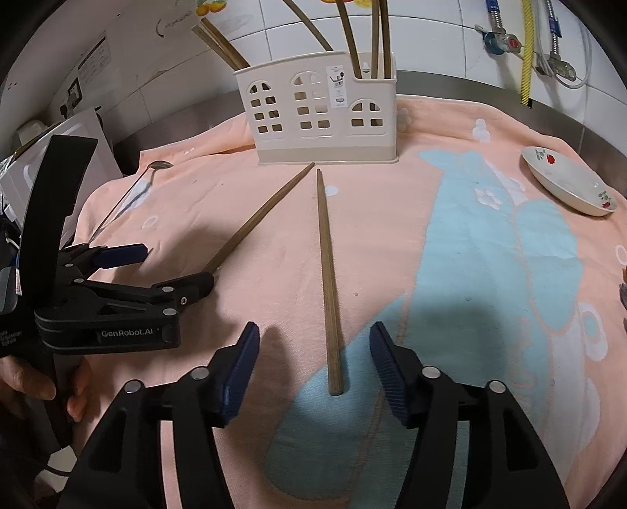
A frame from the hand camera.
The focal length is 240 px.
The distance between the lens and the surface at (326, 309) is 141 millimeters.
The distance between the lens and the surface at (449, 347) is 111 millimeters.
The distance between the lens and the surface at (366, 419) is 95 millimeters.
